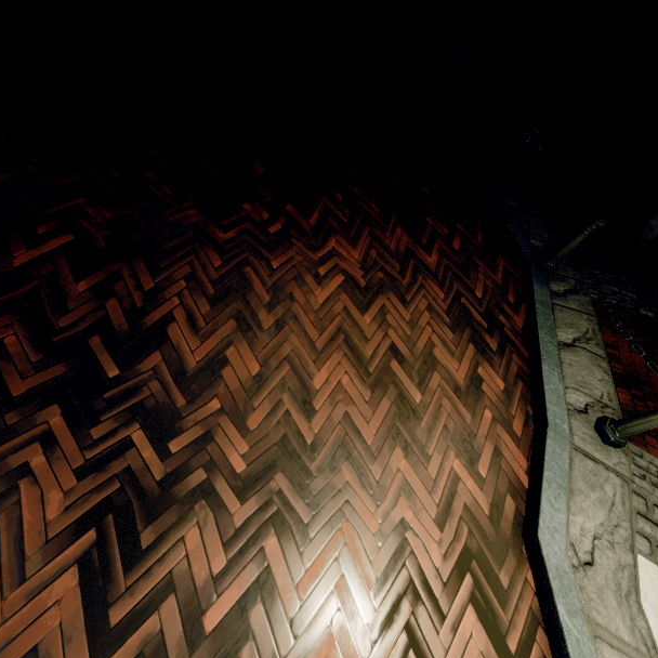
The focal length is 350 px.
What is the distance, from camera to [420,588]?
2.39m

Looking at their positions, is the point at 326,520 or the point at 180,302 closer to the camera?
the point at 326,520

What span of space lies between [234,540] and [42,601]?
98cm

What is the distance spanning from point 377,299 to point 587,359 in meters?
2.52

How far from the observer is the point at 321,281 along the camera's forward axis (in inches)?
142

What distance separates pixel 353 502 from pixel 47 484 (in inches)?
76.8

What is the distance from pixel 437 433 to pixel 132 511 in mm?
2356

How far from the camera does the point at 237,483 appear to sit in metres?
2.40

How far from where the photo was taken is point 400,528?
2558 mm

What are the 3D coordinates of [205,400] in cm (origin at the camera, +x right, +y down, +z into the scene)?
(-94, 54, 263)

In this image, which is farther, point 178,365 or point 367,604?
point 178,365

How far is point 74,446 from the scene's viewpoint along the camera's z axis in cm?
224

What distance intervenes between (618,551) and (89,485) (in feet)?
12.9

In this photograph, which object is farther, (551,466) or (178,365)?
(551,466)

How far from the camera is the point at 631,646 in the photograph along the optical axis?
2.44m

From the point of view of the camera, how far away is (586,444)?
10.7 feet

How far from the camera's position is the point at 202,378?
107 inches

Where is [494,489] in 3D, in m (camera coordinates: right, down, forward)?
(1.39, 1.36, 2.94)

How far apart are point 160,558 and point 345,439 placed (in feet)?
4.64

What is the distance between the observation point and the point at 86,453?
2.24 metres

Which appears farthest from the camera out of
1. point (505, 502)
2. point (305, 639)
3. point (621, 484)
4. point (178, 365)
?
point (621, 484)

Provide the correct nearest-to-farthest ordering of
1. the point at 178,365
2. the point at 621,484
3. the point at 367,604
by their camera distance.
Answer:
the point at 367,604, the point at 178,365, the point at 621,484

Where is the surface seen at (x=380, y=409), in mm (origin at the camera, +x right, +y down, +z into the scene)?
(445, 699, 3017)
